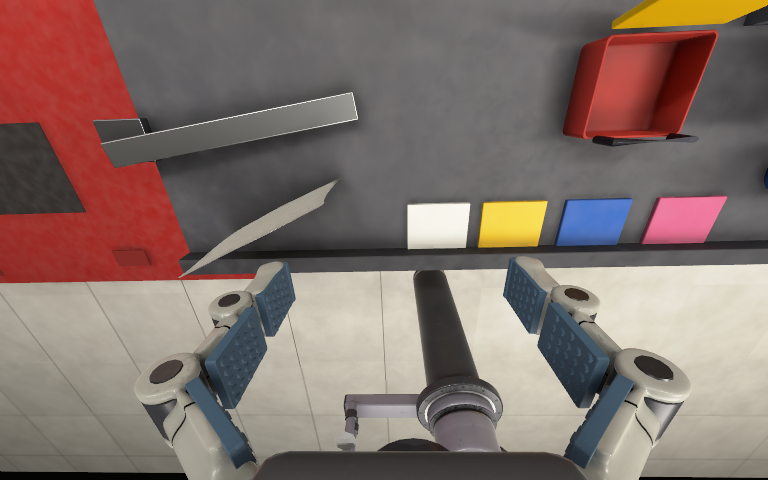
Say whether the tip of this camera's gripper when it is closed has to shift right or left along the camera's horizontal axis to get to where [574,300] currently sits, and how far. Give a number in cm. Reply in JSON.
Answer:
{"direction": "right", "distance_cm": 6.2}

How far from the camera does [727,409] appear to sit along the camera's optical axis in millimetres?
1877

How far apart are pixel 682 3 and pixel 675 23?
0.053 metres

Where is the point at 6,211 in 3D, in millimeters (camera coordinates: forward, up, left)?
(1332, 138, 1826)

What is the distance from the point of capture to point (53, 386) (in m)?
1.935

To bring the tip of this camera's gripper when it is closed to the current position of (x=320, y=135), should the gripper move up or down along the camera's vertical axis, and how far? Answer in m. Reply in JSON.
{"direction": "up", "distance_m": 0.172}

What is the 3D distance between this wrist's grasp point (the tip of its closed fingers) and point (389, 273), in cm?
134.0

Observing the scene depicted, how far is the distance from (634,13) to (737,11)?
10.1 cm

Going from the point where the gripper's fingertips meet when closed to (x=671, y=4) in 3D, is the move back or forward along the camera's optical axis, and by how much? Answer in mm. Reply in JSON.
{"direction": "forward", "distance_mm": 117}

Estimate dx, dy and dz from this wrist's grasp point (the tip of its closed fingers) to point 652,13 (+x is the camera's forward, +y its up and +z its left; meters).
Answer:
(0.132, 0.241, -0.257)

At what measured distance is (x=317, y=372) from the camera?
181.2 centimetres

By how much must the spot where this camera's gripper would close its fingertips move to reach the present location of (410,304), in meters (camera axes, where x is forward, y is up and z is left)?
(1.416, -0.345, -0.143)

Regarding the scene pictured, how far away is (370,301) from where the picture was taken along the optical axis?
5.091 ft

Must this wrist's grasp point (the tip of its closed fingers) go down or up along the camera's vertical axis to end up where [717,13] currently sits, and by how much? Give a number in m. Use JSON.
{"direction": "up", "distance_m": 0.245}

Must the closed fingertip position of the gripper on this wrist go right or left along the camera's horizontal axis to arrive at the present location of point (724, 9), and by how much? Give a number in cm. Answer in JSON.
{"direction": "right", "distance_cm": 32.4}

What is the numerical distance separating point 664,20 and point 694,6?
2.6cm

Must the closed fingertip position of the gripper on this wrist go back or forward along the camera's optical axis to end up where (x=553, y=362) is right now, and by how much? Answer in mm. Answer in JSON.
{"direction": "back", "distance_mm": 41}

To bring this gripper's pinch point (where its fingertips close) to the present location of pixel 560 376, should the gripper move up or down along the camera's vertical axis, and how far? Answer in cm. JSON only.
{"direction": "down", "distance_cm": 2.8}

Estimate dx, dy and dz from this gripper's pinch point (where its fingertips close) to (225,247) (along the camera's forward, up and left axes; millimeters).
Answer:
(212, 9, 209)

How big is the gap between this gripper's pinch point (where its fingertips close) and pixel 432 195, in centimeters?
32.2
